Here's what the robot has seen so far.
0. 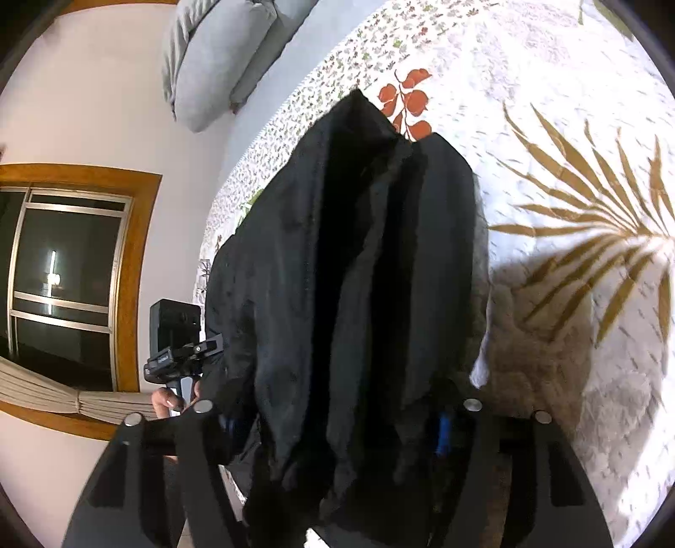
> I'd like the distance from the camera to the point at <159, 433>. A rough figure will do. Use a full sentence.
From the lens, the point at <159, 433> is about 0.06m away.
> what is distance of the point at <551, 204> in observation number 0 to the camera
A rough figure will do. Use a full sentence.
Along the camera's viewing axis, the point at <551, 204> in observation number 0 is 0.08m out.
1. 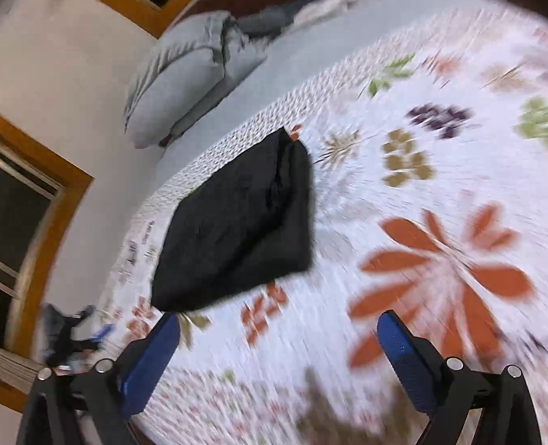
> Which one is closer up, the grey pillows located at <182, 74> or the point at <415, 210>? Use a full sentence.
For the grey pillows located at <182, 74> versus the point at <415, 210>, closer to the camera is the point at <415, 210>.
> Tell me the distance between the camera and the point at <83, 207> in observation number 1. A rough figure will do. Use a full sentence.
The point at <83, 207> in observation number 1 has a depth from the camera of 1.45m.
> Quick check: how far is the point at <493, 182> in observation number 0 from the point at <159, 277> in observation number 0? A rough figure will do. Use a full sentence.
The actual distance between the point at <493, 182> in observation number 0 and the point at <159, 277> in observation number 0 is close to 1.74m.
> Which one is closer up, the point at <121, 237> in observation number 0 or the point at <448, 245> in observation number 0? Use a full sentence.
Between the point at <121, 237> in observation number 0 and the point at <448, 245> in observation number 0, the one that comes first in depth is the point at <448, 245> in observation number 0.
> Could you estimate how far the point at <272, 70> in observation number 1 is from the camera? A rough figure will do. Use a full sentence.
The point at <272, 70> in observation number 1 sits 0.86m from the camera.
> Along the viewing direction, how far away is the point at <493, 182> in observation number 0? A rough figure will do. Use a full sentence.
The depth of the point at <493, 182> in observation number 0 is 0.11m.
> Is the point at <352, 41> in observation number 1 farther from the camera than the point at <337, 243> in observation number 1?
yes
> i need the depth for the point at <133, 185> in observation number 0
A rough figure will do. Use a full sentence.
The point at <133, 185> in observation number 0 sits 1.22m from the camera.
